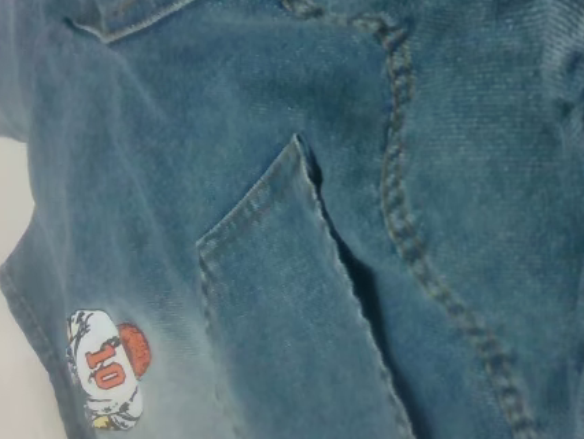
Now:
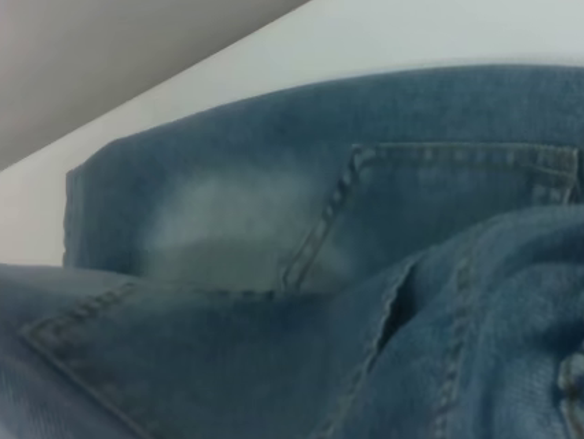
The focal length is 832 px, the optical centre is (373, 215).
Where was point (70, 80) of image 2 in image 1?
out of view
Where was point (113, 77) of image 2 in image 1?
out of view
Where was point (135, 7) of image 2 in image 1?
out of view
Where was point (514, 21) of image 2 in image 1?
out of view
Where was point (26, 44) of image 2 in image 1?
out of view
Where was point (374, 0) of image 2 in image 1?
out of view
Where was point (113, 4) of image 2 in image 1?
out of view
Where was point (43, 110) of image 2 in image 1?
out of view
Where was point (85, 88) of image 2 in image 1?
out of view
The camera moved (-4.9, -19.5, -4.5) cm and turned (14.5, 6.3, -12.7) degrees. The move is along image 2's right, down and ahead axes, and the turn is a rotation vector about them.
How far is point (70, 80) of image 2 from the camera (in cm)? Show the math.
In image 1: out of view, so can't triangulate
Depth ≈ 64.5 cm
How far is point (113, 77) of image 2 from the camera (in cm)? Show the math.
In image 1: out of view, so can't triangulate
Depth ≈ 64.2 cm
